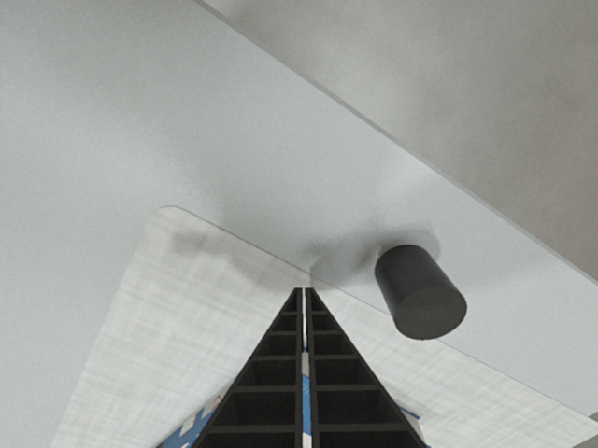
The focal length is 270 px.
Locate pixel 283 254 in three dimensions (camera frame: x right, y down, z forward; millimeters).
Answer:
(-8, 15, 136)

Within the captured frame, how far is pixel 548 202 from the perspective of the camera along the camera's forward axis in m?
0.925

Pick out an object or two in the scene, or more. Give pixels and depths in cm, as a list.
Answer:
- cylinder [419, 293]: 10.7 cm

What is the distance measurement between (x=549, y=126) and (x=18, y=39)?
1133 millimetres

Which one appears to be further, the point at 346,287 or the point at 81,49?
the point at 346,287

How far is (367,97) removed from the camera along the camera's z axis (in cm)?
77.7

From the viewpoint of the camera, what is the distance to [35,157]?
4.49 inches

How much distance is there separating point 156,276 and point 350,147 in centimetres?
11.5

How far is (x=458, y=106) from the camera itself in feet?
2.593

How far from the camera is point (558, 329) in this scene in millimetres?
161

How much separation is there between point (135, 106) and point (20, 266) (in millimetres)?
107

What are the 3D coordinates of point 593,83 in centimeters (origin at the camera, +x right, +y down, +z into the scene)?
(82.3, -39.3, 76.7)

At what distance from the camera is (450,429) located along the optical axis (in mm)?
206

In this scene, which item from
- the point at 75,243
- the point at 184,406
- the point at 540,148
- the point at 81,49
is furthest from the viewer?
the point at 540,148

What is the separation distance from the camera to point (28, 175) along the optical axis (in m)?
0.117

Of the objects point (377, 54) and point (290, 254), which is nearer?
point (290, 254)

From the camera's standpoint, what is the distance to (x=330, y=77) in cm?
75.3

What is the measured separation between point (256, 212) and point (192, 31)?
71 mm
